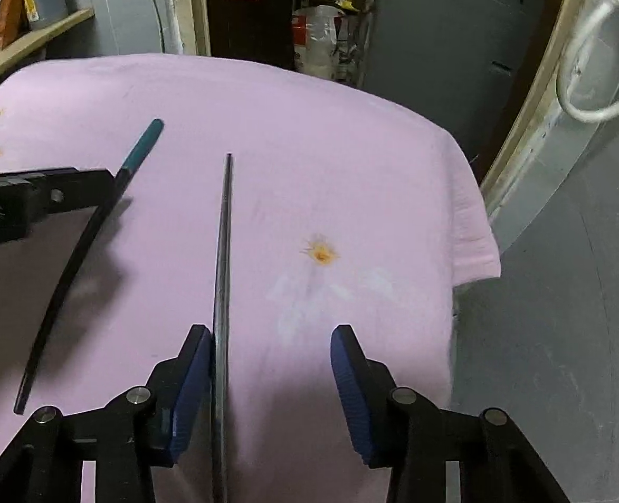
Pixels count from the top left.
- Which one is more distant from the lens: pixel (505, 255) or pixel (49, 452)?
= pixel (505, 255)
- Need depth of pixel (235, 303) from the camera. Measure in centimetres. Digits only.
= 13
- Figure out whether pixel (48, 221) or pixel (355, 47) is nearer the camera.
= pixel (48, 221)
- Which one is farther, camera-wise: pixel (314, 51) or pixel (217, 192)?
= pixel (314, 51)
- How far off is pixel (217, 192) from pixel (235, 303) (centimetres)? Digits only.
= 6
